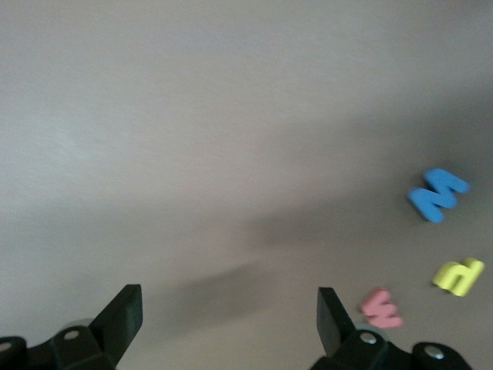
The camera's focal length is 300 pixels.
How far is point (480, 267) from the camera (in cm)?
24.4
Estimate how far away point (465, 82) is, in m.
0.223
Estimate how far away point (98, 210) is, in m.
0.227
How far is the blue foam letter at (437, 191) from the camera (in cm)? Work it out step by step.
Physical size ~ 3.7 cm
Endpoints: (420, 212), (452, 174)
Size in the image = sqrt((452 - 420)**2 + (212 - 174)**2) = 50 px
Distance = focal length * physical size / size in the image = 300 * 3.7 / 50 = 22.2 cm
